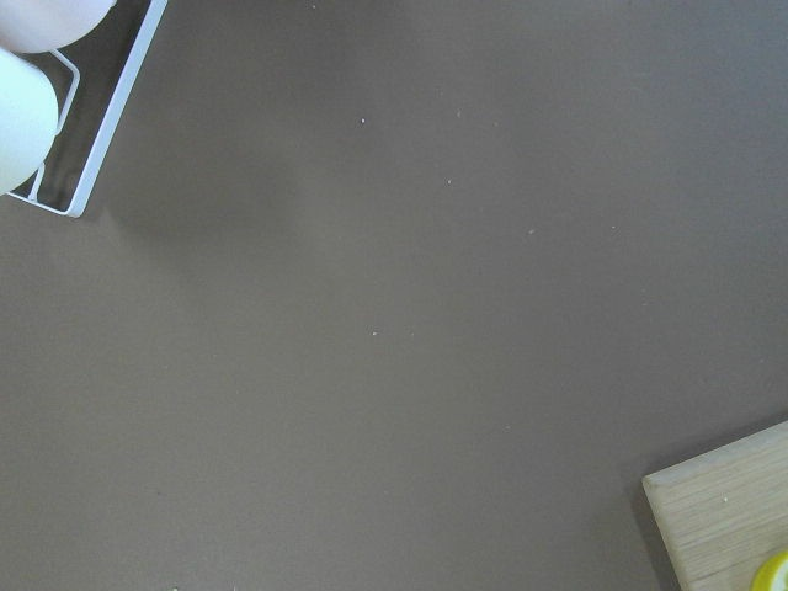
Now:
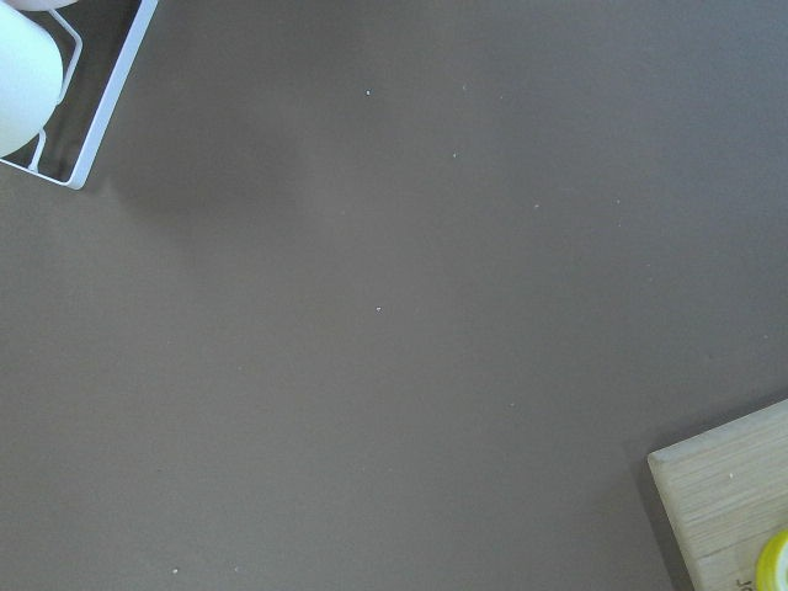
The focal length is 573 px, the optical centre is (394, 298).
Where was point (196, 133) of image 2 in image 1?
[193, 161]
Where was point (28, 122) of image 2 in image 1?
[26, 163]
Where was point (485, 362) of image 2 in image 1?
[481, 386]
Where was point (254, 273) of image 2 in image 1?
[251, 300]
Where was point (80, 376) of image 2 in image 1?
[81, 401]
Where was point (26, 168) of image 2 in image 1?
[25, 198]
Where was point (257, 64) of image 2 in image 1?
[253, 92]
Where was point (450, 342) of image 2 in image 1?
[445, 367]
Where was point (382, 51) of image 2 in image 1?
[377, 77]
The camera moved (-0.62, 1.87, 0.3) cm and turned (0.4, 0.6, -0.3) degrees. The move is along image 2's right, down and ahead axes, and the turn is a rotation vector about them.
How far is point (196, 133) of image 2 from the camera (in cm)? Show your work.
In image 1: (193, 161)
Lens distortion: small
With the camera's turn undone = (193, 161) rotated by (-0.4, -0.6, 0.3) degrees = (187, 164)
Disparity in y = 164 - 133 = 31 px
Pixels from centre = 164 - 298 = -134 px
Depth = (focal length * move down - pixels from centre * move ahead) / disparity = (573 * 1.87 - (-134) * 0.3) / 31 = (1071.51 - (-40.2)) / 31 = 1111.71 / 31 = 35.9 cm
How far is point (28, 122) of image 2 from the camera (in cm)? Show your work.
In image 1: (26, 163)
Lens distortion: small
With the camera's turn undone = (26, 163) rotated by (-0.4, -0.6, 0.3) degrees = (19, 164)
Disparity in y = 164 - 122 = 42 px
Pixels from centre = 164 - 298 = -134 px
Depth = (focal length * move down - pixels from centre * move ahead) / disparity = (573 * 1.87 - (-134) * 0.3) / 42 = (1071.51 - (-40.2)) / 42 = 1111.71 / 42 = 26.5 cm
